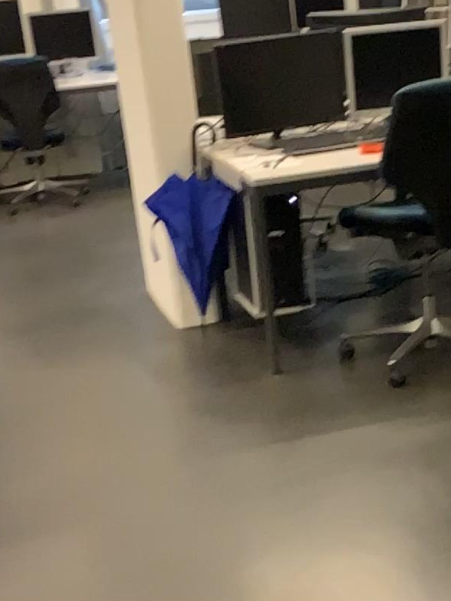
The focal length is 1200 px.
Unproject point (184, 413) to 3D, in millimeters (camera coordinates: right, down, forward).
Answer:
(-137, 385, 4083)

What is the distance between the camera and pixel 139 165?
5042 mm

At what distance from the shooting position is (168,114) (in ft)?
16.5

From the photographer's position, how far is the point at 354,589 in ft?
9.38

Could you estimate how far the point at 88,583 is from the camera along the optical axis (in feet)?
9.99

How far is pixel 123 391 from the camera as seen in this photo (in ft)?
14.3

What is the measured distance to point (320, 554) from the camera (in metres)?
3.04

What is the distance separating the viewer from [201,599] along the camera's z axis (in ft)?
9.49

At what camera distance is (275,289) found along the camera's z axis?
179 inches

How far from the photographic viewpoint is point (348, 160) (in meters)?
4.42

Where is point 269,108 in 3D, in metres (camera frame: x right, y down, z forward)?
(0.18, -0.77, 4.86)

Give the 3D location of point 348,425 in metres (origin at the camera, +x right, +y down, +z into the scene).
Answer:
(0.40, 0.40, 3.83)
